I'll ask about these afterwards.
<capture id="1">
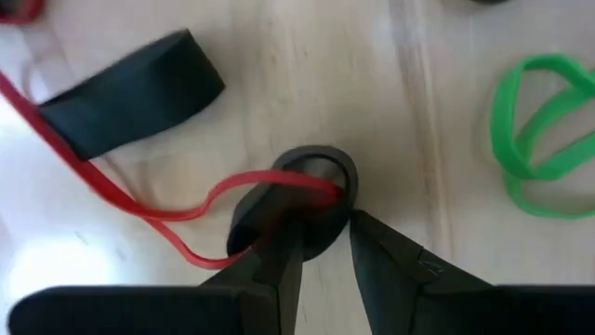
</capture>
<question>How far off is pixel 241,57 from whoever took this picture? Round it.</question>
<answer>9 cm.</answer>
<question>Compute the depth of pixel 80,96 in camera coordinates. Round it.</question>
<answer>8 cm.</answer>
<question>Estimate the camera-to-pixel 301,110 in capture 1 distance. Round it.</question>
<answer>10 cm.</answer>
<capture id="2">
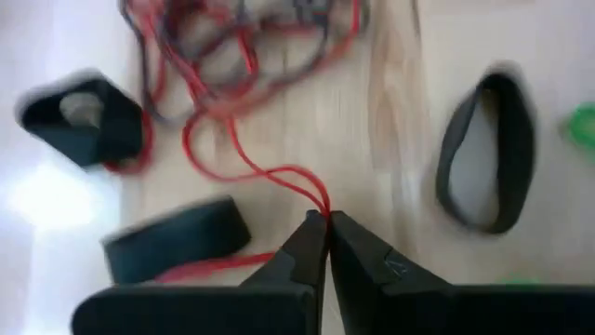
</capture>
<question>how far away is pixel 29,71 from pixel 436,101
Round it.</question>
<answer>19 cm.</answer>
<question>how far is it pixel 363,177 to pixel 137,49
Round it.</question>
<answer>12 cm.</answer>
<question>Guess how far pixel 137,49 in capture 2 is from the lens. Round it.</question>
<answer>14 cm.</answer>
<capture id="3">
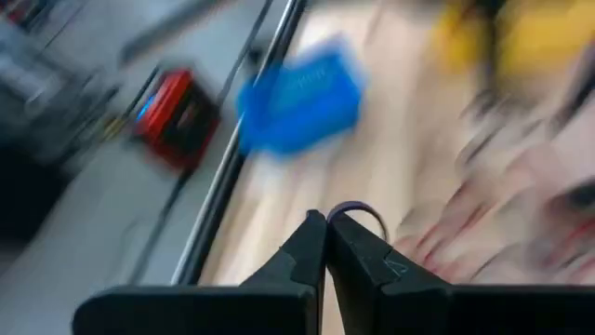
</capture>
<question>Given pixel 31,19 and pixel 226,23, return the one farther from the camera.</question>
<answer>Pixel 31,19.</answer>
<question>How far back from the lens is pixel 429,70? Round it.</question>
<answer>39 cm.</answer>
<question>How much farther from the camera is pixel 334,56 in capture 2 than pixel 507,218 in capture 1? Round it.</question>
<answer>2 cm.</answer>
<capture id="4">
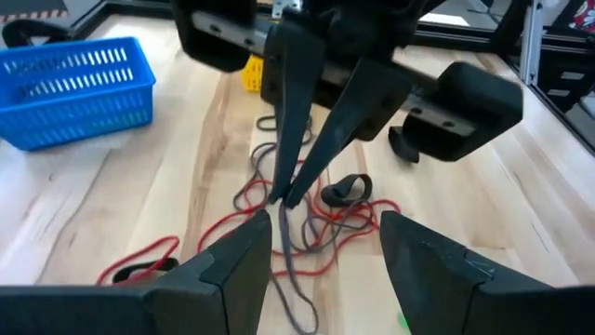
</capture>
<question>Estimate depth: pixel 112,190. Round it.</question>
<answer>28 cm.</answer>
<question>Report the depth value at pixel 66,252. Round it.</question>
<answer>24 cm.</answer>
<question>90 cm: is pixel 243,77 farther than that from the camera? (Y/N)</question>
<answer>N.</answer>
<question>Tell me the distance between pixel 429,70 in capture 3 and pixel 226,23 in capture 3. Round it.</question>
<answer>247 cm.</answer>
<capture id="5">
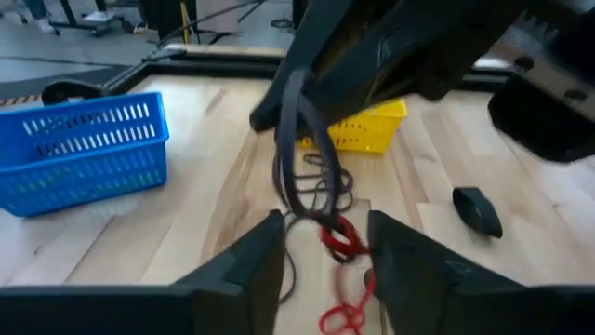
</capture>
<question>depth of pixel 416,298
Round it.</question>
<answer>7 cm.</answer>
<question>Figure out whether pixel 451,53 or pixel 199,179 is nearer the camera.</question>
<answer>Pixel 451,53.</answer>
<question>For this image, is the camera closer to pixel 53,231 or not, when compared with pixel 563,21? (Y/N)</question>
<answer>N.</answer>
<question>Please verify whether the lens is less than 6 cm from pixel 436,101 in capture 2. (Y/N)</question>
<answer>N.</answer>
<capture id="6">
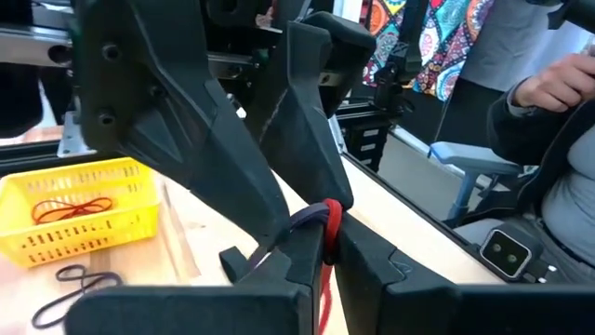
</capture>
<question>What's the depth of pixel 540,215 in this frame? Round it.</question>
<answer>61 cm.</answer>
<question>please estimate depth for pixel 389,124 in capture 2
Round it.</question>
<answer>12 cm.</answer>
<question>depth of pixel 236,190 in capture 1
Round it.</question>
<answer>11 cm.</answer>
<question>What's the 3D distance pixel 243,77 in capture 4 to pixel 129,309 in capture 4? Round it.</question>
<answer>39 cm.</answer>
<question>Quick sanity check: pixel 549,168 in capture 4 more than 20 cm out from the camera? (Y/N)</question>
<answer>Y.</answer>
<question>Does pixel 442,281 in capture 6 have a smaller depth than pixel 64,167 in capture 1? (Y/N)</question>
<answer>Y.</answer>
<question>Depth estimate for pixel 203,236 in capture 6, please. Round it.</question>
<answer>37 cm.</answer>
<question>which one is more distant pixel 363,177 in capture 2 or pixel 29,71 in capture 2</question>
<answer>Pixel 29,71 in capture 2.</answer>
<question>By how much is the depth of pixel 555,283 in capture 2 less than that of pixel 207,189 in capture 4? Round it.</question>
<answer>19 cm.</answer>
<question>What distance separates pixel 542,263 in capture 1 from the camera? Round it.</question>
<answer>11 cm.</answer>
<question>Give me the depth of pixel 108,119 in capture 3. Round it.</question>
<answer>241 cm.</answer>
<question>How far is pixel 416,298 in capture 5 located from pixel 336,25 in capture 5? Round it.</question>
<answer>8 cm.</answer>
